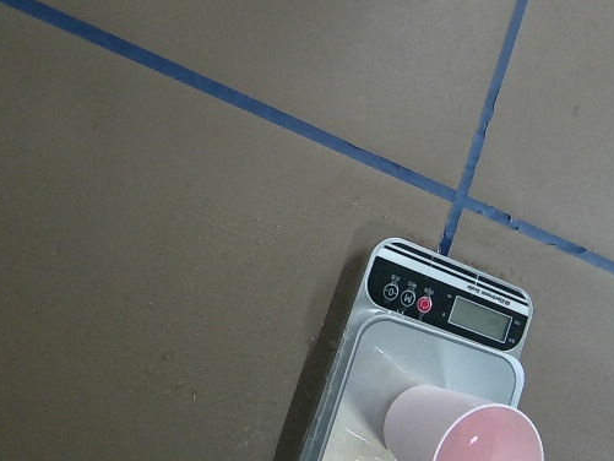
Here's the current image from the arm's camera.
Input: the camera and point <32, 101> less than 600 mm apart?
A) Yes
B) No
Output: A
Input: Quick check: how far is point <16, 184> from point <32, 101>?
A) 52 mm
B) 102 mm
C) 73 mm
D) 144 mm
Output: A
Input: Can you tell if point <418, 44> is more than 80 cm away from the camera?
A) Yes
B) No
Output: B
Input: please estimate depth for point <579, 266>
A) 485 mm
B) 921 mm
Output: A
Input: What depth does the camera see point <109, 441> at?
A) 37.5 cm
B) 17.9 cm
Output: A
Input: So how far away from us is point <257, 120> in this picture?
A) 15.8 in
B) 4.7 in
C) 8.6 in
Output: A
